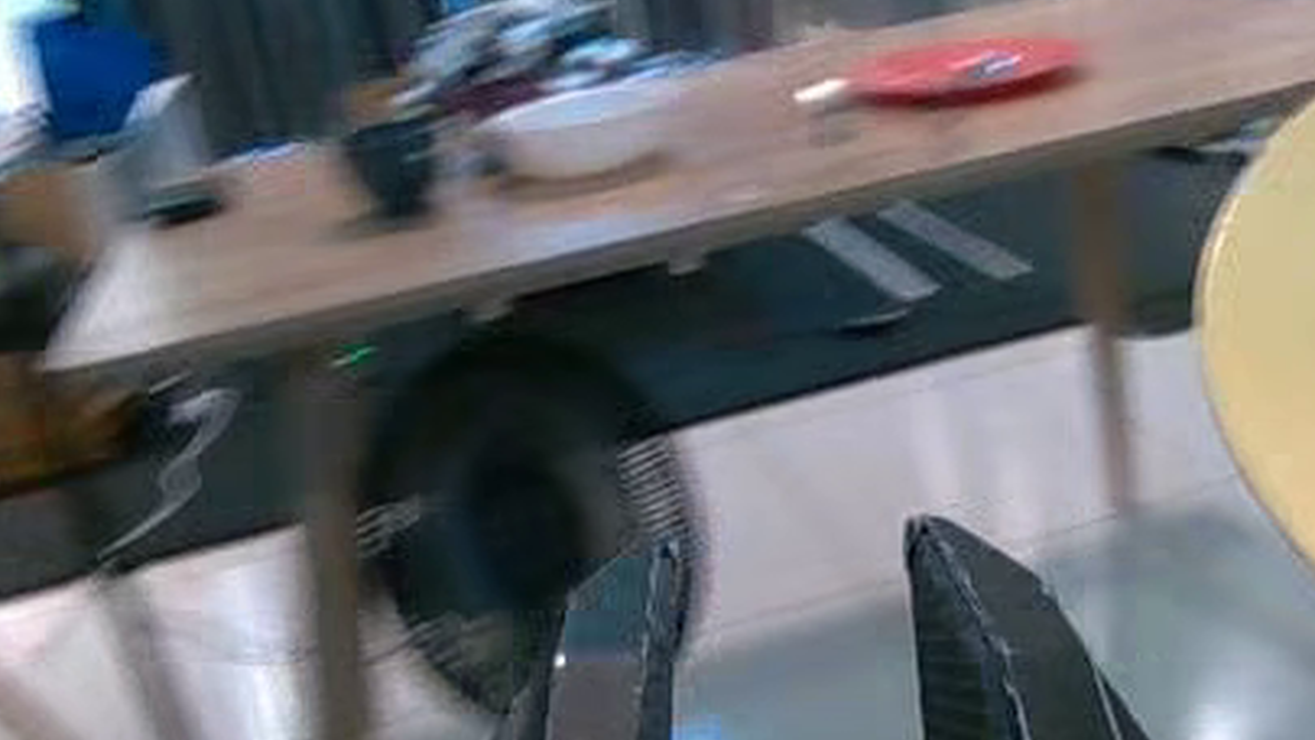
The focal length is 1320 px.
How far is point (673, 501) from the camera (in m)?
1.04
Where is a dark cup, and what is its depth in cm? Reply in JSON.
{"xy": [391, 157], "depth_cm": 93.3}
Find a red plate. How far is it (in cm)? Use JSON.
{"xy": [952, 69], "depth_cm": 108.5}
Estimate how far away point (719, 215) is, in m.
0.84
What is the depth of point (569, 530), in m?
1.01
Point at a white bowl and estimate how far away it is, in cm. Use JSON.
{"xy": [579, 134], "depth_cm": 94.1}
